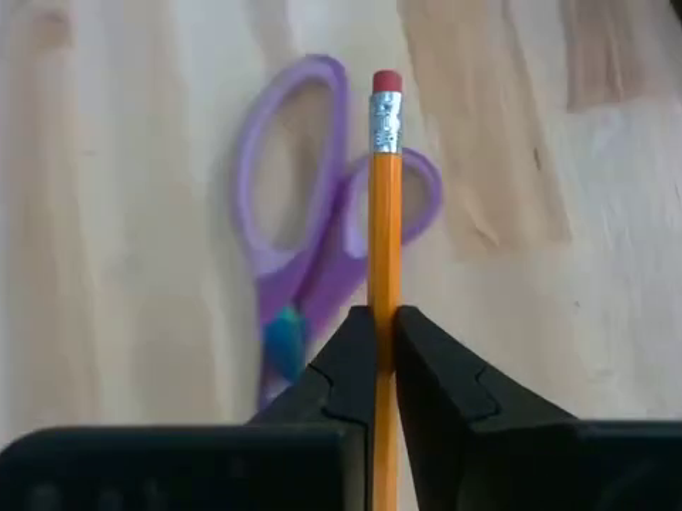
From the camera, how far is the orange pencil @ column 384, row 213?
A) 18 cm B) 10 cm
B)
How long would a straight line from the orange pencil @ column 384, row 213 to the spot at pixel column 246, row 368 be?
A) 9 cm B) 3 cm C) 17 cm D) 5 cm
A)
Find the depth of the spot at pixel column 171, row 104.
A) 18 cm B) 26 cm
A)
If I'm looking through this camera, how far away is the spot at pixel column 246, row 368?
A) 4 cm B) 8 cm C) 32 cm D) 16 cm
D)
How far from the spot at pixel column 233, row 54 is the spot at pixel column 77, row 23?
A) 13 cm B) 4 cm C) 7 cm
C)
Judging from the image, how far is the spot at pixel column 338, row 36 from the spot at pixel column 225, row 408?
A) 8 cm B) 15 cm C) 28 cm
B)
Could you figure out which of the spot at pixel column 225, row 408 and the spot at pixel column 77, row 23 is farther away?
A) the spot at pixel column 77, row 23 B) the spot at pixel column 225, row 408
A)
